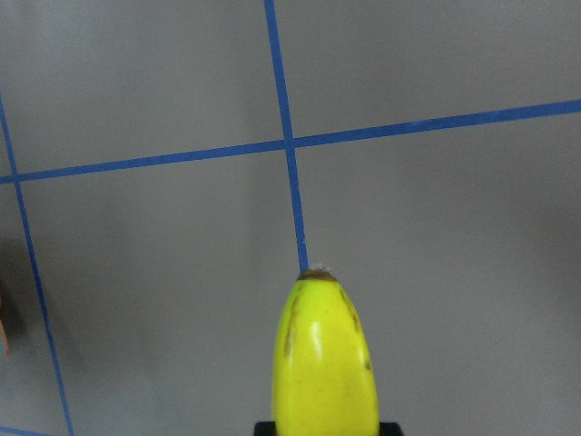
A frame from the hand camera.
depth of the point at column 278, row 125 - 431 mm
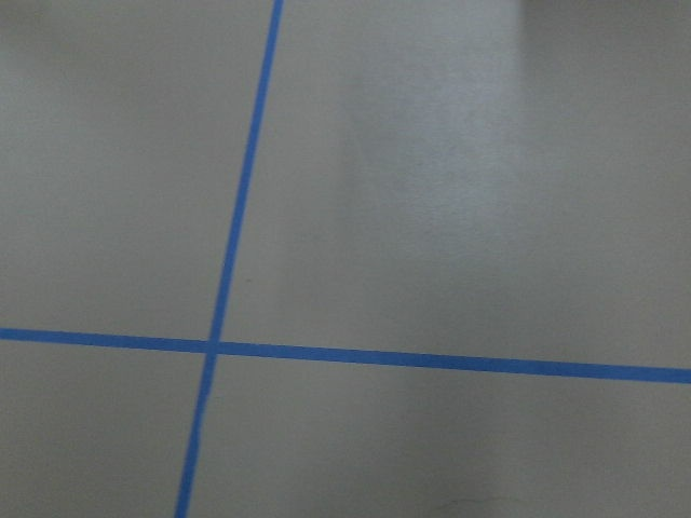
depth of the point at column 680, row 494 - 326 mm
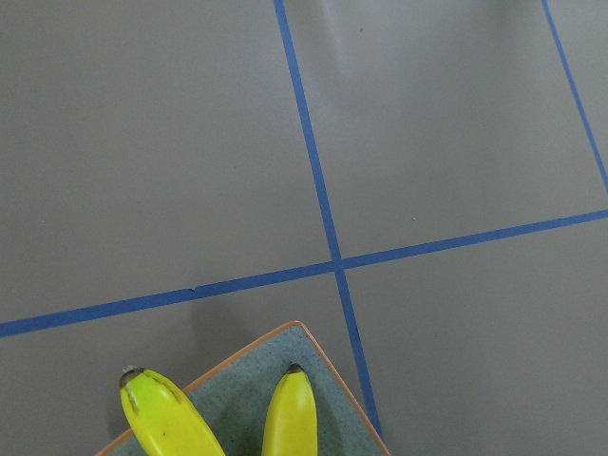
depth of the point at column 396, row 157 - 466 mm
